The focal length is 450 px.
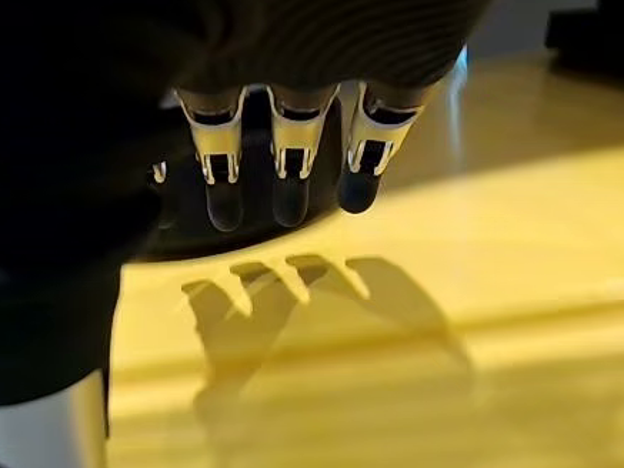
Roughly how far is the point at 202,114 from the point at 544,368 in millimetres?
113

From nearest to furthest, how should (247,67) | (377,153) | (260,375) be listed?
(247,67)
(260,375)
(377,153)

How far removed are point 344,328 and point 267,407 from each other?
0.103 ft

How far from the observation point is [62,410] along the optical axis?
0.06 m

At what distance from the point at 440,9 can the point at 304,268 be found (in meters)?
0.10

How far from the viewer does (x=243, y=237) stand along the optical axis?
21.0cm

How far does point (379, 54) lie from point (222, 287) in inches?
4.03

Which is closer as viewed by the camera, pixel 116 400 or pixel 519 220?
pixel 116 400

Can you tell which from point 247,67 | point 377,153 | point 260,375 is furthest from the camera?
point 377,153

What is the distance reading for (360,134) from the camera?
144 millimetres

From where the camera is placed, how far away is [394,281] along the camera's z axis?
0.482 feet

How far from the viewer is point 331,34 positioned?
0.262ft

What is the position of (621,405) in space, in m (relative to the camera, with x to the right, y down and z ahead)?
(0.074, 0.041, 0.112)

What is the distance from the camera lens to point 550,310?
12.1 cm

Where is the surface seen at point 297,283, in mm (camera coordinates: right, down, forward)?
(-5, 17, 159)

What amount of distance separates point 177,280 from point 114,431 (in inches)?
2.93

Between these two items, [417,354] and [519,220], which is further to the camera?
[519,220]

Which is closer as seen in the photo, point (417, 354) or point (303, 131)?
point (417, 354)

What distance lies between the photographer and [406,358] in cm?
11.1

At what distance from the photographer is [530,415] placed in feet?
0.36

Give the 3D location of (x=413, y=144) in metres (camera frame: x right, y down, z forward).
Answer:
(0.059, -0.052, 0.287)

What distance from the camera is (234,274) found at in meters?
0.17

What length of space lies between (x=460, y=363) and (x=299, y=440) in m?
0.04
